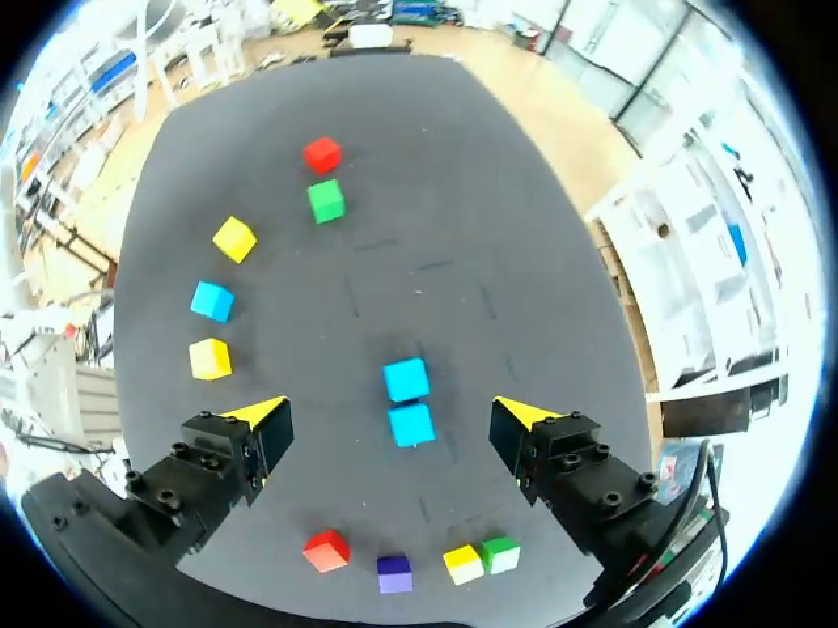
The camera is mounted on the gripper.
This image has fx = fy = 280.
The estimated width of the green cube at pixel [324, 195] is 0.033 meters.
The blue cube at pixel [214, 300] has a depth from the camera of 0.215 meters.
